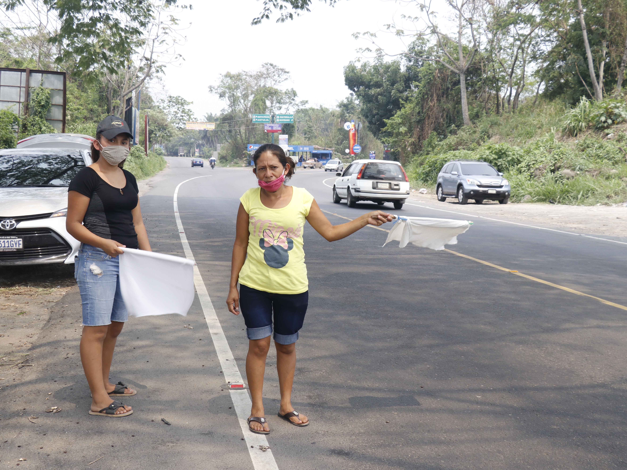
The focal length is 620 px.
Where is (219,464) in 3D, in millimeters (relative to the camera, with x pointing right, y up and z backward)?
(-507, -1243, -3336)

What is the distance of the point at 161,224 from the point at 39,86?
1133 centimetres

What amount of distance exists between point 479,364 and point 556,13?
30.6 meters

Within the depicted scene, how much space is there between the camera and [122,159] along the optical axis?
3.94m

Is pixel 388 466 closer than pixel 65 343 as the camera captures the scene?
Yes

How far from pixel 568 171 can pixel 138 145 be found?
108 ft

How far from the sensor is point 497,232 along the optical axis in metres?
14.1

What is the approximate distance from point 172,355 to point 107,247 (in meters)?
1.67

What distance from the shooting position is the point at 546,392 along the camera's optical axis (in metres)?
4.47

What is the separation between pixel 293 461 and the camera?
3.38 m

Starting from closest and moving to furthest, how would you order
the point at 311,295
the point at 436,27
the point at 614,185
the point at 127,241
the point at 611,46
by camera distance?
the point at 127,241, the point at 311,295, the point at 614,185, the point at 611,46, the point at 436,27

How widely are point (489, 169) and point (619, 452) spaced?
2238cm

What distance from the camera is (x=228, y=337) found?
5.73 m

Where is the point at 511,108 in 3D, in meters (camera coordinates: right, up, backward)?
(13.18, 8.43, -40.93)

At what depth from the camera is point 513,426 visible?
389 centimetres

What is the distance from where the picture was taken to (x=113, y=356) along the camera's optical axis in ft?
17.0

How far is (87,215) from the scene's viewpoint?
12.8ft

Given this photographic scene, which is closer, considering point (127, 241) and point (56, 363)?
point (127, 241)

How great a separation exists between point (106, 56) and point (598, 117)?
20.3 m

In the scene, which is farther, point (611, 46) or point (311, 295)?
point (611, 46)

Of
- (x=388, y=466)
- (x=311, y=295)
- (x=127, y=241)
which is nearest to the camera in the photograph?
(x=388, y=466)

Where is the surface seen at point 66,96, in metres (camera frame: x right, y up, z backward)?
(-10.57, 5.91, -26.36)

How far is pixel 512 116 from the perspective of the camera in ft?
116
